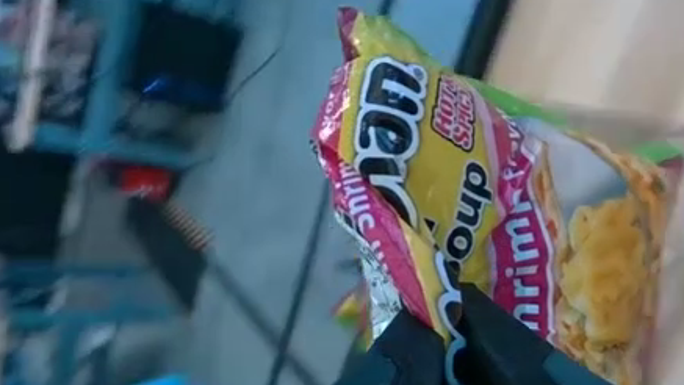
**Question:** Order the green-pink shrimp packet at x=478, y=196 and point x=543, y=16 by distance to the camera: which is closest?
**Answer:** The green-pink shrimp packet at x=478, y=196.

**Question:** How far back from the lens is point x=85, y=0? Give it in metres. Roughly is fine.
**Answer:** About 2.06 metres.

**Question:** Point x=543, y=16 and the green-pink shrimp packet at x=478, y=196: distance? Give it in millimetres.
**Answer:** About 305 millimetres.

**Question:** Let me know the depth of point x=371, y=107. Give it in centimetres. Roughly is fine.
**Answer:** About 10 centimetres.

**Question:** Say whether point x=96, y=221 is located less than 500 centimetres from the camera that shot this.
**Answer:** Yes.

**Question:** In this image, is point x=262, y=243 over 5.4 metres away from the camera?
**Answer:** No.

